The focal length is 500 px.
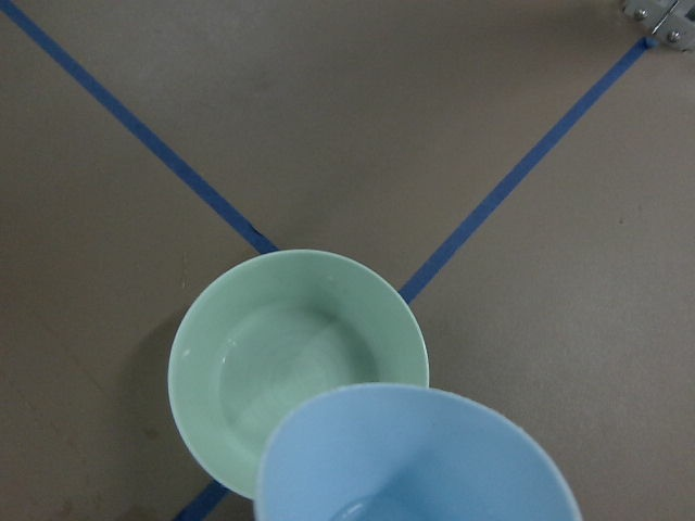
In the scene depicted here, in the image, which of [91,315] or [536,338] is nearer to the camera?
[91,315]

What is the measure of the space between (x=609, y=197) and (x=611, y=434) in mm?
161

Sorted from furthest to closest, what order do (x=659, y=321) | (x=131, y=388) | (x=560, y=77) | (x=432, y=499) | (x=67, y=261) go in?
(x=560, y=77)
(x=659, y=321)
(x=67, y=261)
(x=131, y=388)
(x=432, y=499)

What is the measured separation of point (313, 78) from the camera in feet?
1.191

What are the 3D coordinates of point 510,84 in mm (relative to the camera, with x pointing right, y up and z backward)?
(124, 133, -382)

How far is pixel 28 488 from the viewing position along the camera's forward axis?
240mm

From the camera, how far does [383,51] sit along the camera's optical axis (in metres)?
0.382

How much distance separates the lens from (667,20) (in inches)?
16.00

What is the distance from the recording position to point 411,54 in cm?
38.4

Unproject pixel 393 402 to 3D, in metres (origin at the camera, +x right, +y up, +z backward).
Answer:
(0.016, -0.051, -0.176)

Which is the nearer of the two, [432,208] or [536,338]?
[536,338]

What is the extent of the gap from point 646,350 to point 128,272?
0.312 metres

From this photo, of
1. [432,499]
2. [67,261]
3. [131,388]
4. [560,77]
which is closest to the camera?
[432,499]

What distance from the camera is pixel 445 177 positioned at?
13.38 inches

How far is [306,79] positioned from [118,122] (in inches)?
5.17

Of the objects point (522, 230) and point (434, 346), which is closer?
point (434, 346)

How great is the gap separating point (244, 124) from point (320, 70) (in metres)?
0.074

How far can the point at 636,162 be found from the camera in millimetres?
363

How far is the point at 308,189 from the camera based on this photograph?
324 millimetres

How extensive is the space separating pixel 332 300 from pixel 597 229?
0.190 m

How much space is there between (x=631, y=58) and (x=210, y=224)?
360 millimetres

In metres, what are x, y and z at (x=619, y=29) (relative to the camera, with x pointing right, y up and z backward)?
(0.228, 0.193, -0.420)

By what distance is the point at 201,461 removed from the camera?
21.4 cm
